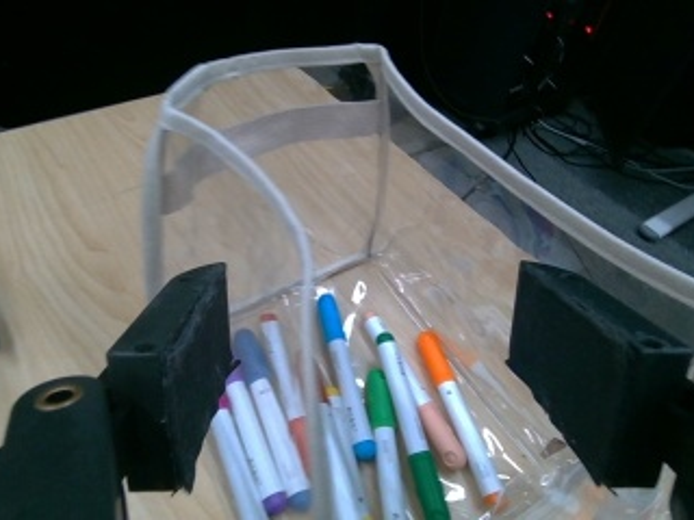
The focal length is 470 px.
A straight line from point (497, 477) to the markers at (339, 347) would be 13.8 centimeters long.
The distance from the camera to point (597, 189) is 165.8 centimeters.
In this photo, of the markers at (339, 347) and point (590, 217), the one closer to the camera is the markers at (339, 347).
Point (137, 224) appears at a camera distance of 43.2 centimeters.
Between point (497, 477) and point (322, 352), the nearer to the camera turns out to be point (497, 477).
